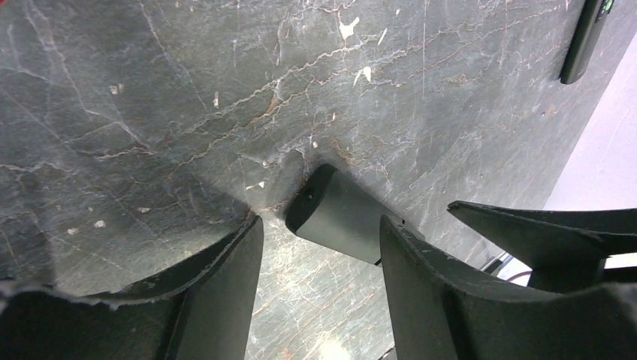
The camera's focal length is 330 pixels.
Depth-wise, of the point at (255,53) and the black remote at (588,41), the nearer is the point at (255,53).
The z-distance from the camera to the point at (491,268) is 55.3 cm.
From where the picture was taken, the point at (225,247) is about 10.2 cm away.
